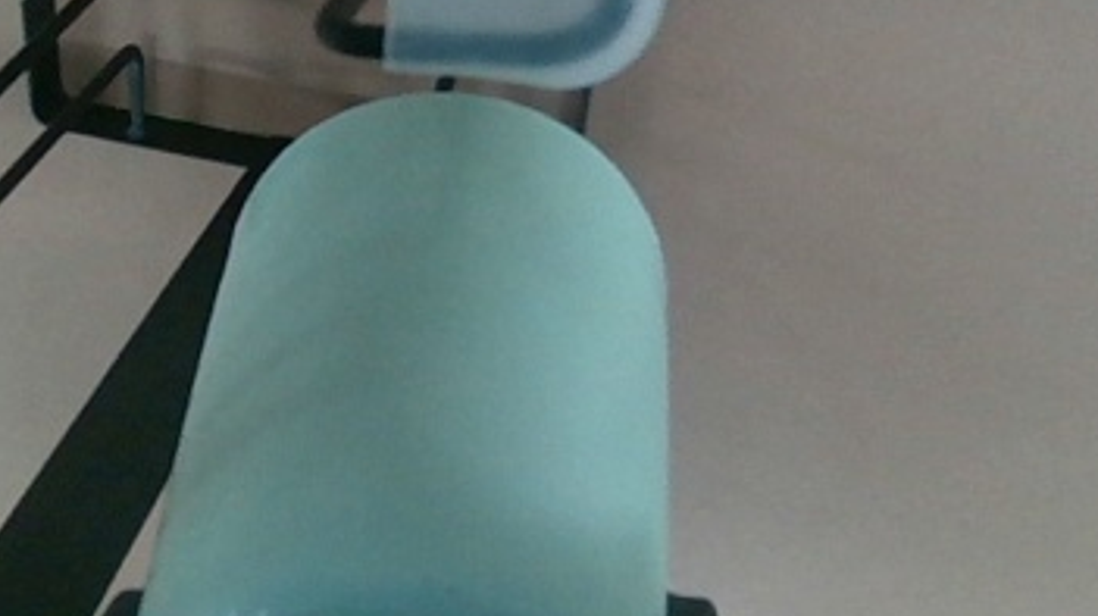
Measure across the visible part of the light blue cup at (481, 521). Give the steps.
True span ≈ 5.5 cm
Edges: (178, 455), (664, 562)
Span in the image = √((664 - 178)² + (562 - 455)²) = 498 px
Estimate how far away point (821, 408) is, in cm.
31.5
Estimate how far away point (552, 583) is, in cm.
11.5
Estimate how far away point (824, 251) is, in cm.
29.1
